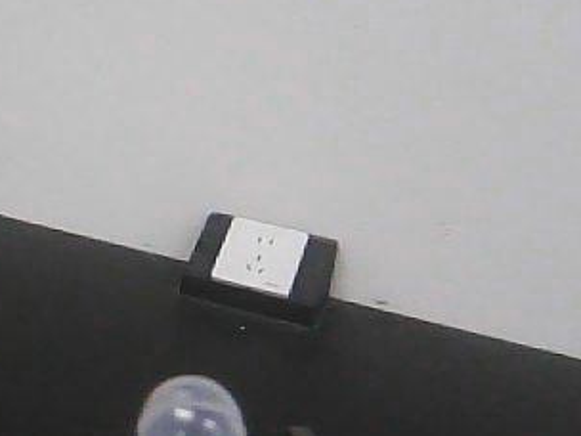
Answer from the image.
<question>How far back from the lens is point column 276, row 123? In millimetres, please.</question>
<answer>970 mm</answer>
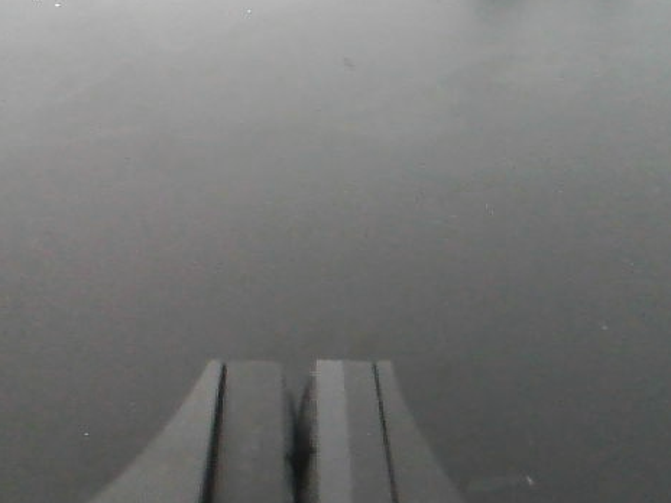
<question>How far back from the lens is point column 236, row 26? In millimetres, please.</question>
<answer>672 mm</answer>
